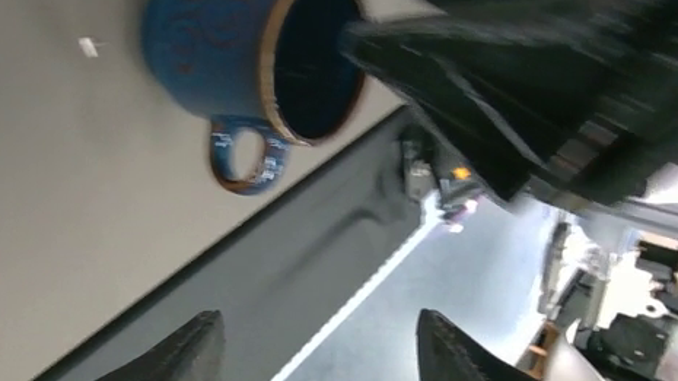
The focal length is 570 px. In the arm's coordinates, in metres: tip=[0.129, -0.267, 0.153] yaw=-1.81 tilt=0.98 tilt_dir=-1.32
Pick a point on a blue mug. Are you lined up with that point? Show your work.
Blue mug: at (241, 37)
Spot straight below the gripper: (48, 205)
Error right in the image ≈ 0.047 m
Error up in the image ≈ 0.062 m
Image right, in the arm's axes = (cos(yaw), sin(yaw)) = (cos(-1.81), sin(-1.81)) = (-0.237, -0.972)
Image up, in the arm's axes = (-sin(yaw), cos(yaw)) = (0.972, -0.237)
Move = error right × image right + error up × image up = 0.047 × (-0.237, -0.972) + 0.062 × (0.972, -0.237) = (0.049, -0.060) m
New position = tip + move = (0.129, -0.267) + (0.049, -0.060) = (0.178, -0.327) m
Distance to move = √(0.049² + (-0.060)²) = 0.077 m
Lined up (within 0.02 m)? 0.077 ≥ 0.02, so no
